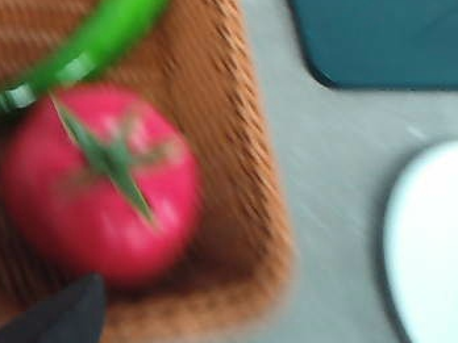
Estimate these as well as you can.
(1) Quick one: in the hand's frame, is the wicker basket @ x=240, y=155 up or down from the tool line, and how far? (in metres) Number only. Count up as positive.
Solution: -0.036
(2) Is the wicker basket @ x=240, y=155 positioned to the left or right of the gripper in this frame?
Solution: left
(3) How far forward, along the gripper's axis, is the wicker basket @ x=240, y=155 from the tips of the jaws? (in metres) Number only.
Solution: 0.165
